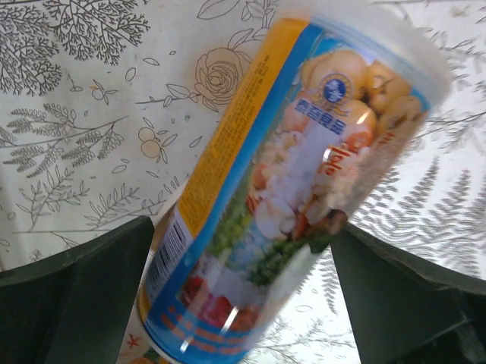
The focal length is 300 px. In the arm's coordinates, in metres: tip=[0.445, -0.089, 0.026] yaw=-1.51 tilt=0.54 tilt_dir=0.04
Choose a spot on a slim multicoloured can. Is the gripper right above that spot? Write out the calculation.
Slim multicoloured can: at (288, 190)
Spot straight below the gripper: (237, 222)
Gap right in the image ≈ 0.016 m
Gap up in the image ≈ 0.036 m
Image right, in the arm's axes = (cos(yaw), sin(yaw)) = (cos(-1.51), sin(-1.51)) = (0.061, -0.998)
Image up, in the arm's axes = (-sin(yaw), cos(yaw)) = (0.998, 0.061)
Move = gap right × image right + gap up × image up = 0.016 × (0.061, -0.998) + 0.036 × (0.998, 0.061) = (0.037, -0.014) m
New position = tip + move = (0.445, -0.089) + (0.037, -0.014) = (0.482, -0.103) m
Distance to move = √(0.037² + (-0.014)²) = 0.040 m
Lined up (within 0.02 m)? 0.040 ≥ 0.02, so no
